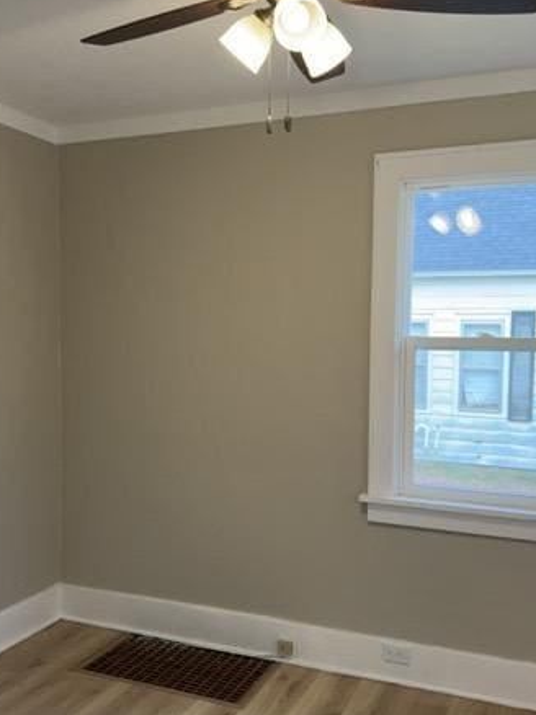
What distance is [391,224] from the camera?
304 cm

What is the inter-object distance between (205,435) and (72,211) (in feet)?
4.25

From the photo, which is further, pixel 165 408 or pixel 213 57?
pixel 165 408

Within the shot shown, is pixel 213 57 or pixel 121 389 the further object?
pixel 121 389

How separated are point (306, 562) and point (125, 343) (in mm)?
1326

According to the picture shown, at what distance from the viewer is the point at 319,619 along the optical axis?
321 centimetres

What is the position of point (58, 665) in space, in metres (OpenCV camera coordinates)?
(-0.91, 1.34, 3.21)

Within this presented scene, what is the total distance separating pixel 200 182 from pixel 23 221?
85 cm

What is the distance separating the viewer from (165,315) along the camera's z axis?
3469 millimetres

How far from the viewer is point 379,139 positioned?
3072mm

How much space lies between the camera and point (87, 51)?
104 inches

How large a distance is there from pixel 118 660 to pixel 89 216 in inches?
81.5

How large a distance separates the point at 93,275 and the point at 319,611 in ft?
6.21

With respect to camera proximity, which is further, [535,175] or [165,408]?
[165,408]

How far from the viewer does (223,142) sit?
3.33m

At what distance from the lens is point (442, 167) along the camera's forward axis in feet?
9.72

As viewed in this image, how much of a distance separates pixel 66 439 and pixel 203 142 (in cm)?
160

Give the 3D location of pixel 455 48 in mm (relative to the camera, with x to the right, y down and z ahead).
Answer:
(651, -1077, 2605)

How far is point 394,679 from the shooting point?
307cm

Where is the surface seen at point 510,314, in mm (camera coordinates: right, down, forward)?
(950, -169, 2917)

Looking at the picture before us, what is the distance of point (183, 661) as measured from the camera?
128 inches
